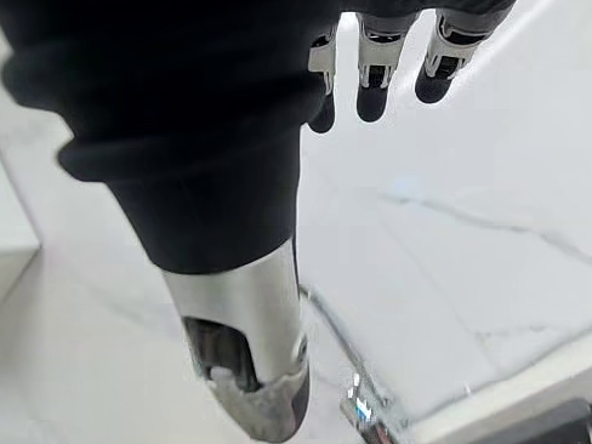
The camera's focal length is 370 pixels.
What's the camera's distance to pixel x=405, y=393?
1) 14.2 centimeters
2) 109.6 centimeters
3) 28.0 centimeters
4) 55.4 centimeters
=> 4
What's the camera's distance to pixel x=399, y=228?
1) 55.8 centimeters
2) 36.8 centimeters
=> 1
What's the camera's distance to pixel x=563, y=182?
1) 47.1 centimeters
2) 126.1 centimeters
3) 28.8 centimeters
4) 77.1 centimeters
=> 1
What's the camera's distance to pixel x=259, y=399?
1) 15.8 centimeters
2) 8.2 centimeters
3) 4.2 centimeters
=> 2
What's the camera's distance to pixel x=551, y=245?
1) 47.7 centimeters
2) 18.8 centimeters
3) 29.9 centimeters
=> 1
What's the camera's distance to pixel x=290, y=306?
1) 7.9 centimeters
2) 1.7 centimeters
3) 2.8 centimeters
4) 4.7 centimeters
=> 1
